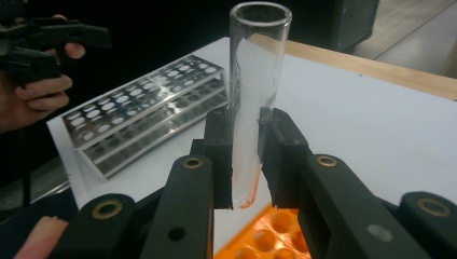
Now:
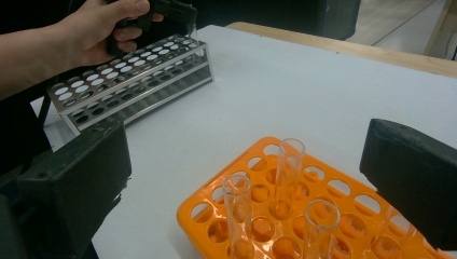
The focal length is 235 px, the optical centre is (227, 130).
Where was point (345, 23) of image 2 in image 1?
[362, 24]
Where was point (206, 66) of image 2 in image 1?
[223, 91]
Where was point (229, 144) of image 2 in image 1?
hidden
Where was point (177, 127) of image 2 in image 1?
hidden
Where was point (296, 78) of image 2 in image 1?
[318, 104]
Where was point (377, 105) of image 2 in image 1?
[408, 141]
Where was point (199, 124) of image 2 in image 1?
hidden
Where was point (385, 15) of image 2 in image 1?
[404, 15]
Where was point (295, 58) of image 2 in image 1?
[316, 80]
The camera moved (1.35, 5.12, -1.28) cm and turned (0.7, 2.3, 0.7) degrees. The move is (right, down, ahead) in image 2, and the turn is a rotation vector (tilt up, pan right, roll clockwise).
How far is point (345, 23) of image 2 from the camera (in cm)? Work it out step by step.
Match in image 1: (362, 24)
Lens distortion: small
Corrected for the turn = (362, 24) rotated by (-0.7, -2.3, -0.7) degrees = (348, 28)
Disparity in y = 28 - 23 = 5 px, too small to triangulate
Depth by eye: about 176.7 cm
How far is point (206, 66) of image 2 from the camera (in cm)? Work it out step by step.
Match in image 1: (223, 91)
Lens distortion: small
Corrected for the turn = (223, 91) rotated by (-0.7, -2.3, -0.7) degrees = (213, 94)
Disparity in y = 94 - 66 = 28 px
Pixels from centre = 94 - 130 = -36 px
Depth = (focal length * move down - pixels from centre * move ahead) / disparity = (235 * 5.12 - (-36) * (-1.28)) / 28 = (1203.2 - 46.08) / 28 = 1157.12 / 28 = 41.3 cm
